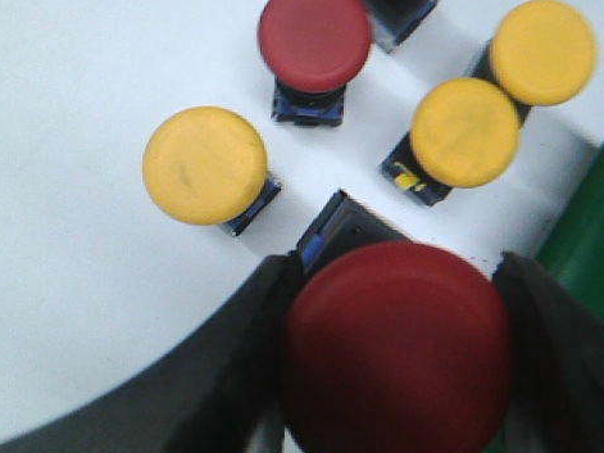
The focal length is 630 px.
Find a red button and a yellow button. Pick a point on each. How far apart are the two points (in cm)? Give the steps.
Red button: at (314, 26), depth ~ 21.0 cm
Yellow button: at (204, 158), depth ~ 20.0 cm
Offset across the image ~ 5.5 cm
Depth offset = 21.0 - 20.0 = 1.0 cm
Total distance = sqrt(offset across the image**2 + depth offset**2) = sqrt(5.5**2 + 1.0**2) = 5.6 cm
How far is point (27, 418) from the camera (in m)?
0.248
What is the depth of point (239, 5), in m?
0.285
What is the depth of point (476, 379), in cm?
10.3
